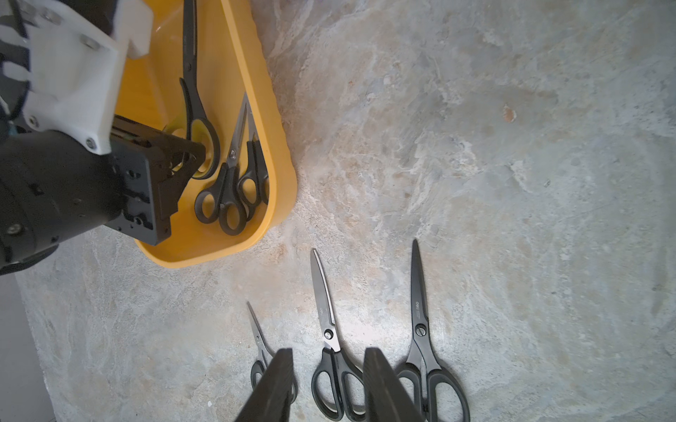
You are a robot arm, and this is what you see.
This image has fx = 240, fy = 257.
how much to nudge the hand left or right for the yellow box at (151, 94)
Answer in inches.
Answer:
Close to 7.9 inches to the left.
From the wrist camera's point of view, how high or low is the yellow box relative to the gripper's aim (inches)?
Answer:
3.5 inches up in the tool frame.
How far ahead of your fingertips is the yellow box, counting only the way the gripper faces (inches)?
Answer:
I'd say 9.2 inches.
